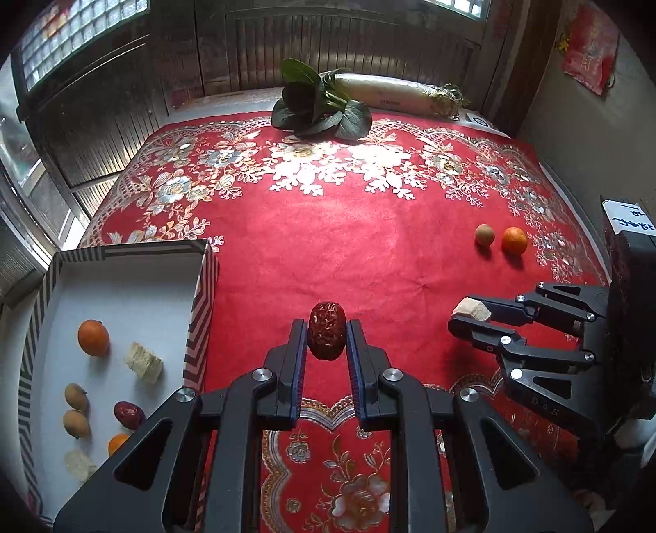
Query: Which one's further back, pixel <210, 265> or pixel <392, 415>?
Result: pixel <210, 265>
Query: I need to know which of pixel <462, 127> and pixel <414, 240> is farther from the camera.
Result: pixel <462, 127>
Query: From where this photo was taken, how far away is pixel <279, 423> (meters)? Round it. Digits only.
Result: 0.07
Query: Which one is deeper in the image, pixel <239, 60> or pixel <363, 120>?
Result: pixel <239, 60>
